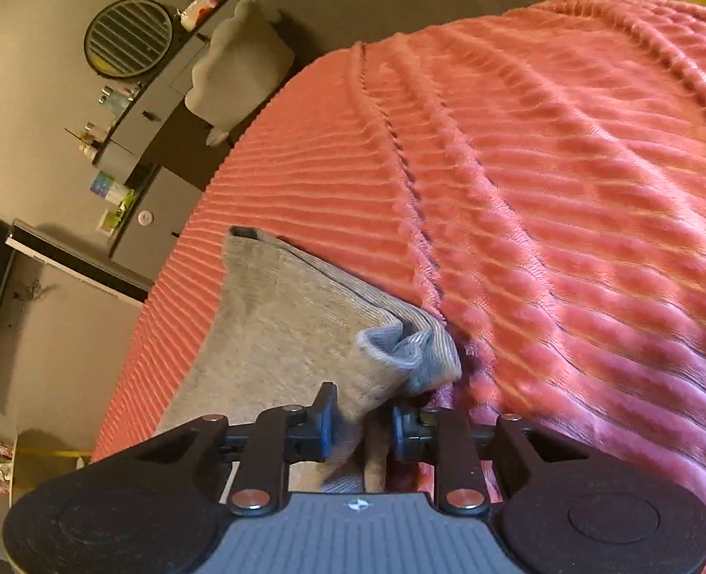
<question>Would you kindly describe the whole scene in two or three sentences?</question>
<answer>The view is tilted, with a large coral-pink ribbed blanket filling much of the frame and a folded grey cloth lying on it near a dark gripper. In the background there is a grey dressing table or desk with assorted small items on it, a round mirror-like object and a light upholstered chair. A plain wall and floor are visible around them.</answer>
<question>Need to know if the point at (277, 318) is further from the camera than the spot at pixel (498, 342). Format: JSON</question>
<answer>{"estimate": true}</answer>
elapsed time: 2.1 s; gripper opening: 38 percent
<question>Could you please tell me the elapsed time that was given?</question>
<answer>2.1 s</answer>
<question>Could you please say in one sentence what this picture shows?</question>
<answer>A gripper is at work on a piece of grey fabric lying on a ribbed, coral-pink blanket in a bedroom-like room.</answer>
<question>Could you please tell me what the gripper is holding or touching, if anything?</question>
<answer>The gripper appears to be pinching a folded piece of grey fabric.</answer>
